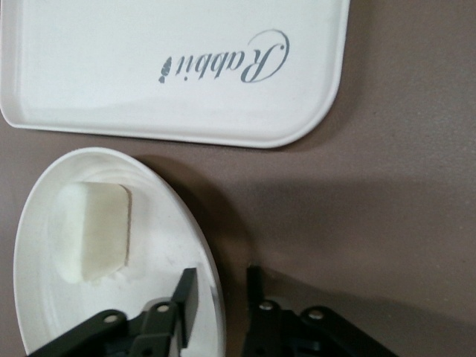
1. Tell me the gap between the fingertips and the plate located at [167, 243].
about 1.7 in
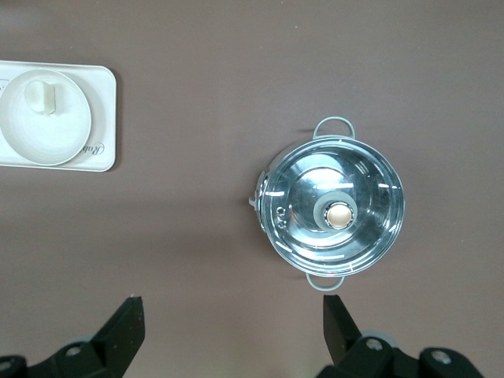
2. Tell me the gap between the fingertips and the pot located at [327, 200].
about 13.7 in
